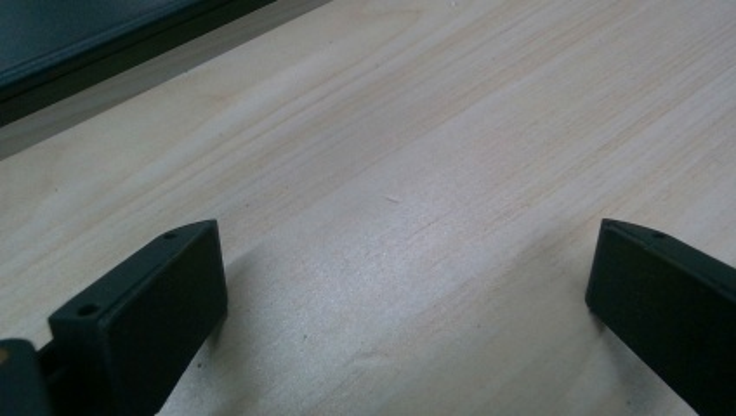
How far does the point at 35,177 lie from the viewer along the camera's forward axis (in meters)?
0.130

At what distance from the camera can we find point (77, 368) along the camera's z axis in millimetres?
53

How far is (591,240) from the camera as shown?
12.3 cm
